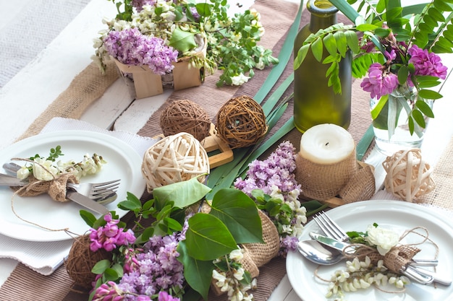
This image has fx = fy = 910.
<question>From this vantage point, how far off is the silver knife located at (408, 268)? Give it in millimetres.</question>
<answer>1151</answer>
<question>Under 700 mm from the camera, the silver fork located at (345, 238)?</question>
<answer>no</answer>
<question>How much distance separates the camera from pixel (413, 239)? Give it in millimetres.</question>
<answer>1203</answer>
